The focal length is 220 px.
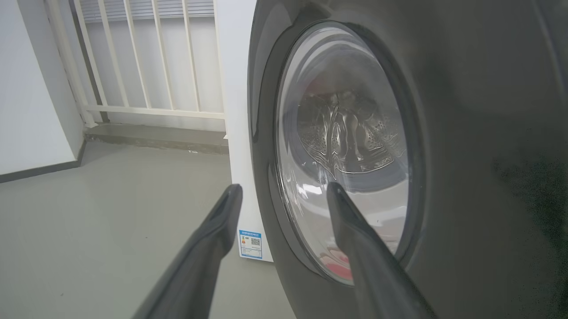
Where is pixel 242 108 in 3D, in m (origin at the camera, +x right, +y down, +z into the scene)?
(-0.087, -0.095, 0.441)

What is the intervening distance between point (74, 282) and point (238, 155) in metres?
0.612

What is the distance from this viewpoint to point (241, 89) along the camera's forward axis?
42.3cm

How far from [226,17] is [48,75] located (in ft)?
3.904

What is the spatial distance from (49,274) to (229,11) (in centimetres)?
88.2

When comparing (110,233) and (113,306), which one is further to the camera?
(110,233)

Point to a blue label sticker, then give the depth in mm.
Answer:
(250, 243), 615 mm

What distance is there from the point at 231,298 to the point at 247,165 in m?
0.356

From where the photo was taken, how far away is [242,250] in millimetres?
633

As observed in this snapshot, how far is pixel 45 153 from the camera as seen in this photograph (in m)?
1.027

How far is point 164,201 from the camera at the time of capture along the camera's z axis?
903mm

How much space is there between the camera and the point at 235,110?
0.448 metres

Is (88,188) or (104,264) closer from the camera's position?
(104,264)

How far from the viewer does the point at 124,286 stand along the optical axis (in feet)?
1.880

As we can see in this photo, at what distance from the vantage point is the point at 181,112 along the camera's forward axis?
4.242ft

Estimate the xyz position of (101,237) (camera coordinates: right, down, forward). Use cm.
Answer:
(-63.8, 28.7, 72.1)

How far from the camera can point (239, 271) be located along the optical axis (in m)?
0.625

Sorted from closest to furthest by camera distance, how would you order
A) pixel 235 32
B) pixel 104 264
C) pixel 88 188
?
pixel 235 32
pixel 104 264
pixel 88 188

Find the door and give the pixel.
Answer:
[466,111]
